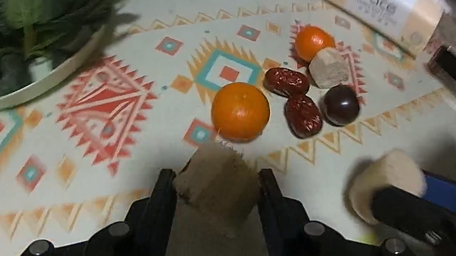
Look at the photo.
Find the depth of the angular sugarcane chunk.
a: 19.1cm
b: 10.4cm
c: 3.1cm
d: 5.7cm
b
Can the hand, opened 4.6cm, get around the angular sugarcane chunk?
a: No
b: Yes
b
